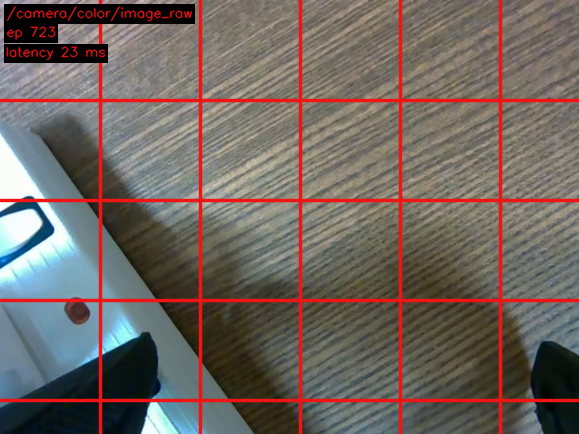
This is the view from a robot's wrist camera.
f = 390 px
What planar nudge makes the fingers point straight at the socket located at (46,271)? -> Left: 0.081 metres; up: 0.013 metres
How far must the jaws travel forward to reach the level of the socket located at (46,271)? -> 0.017 metres
